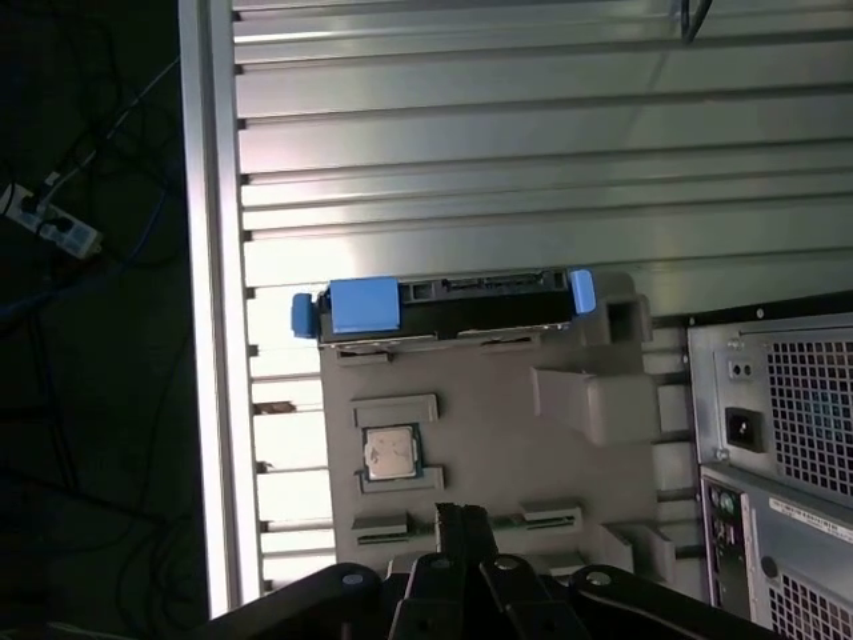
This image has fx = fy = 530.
Dragging both straight at the camera, does the small processor chip at (389, 455) reach it before the disk?
Options: no | yes
no
With y pointing up, when moving the mouse from the small processor chip at (389, 455) to the disk, is the vertical offset positive or negative?
Options: positive | negative
positive
A list sorted from nearest to farthest from the camera puts the disk before the small processor chip at (389, 455). Is that order correct or wrong?
Options: wrong | correct
correct
